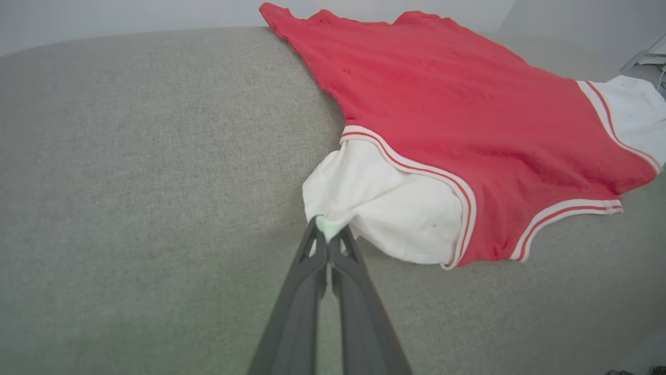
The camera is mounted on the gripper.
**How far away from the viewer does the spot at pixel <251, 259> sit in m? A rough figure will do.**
Approx. 0.17 meters.

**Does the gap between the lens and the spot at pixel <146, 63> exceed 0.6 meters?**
No.

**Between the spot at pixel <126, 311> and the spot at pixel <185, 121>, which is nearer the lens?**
The spot at pixel <126, 311>.

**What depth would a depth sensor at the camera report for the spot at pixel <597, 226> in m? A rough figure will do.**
Approx. 0.23 meters.

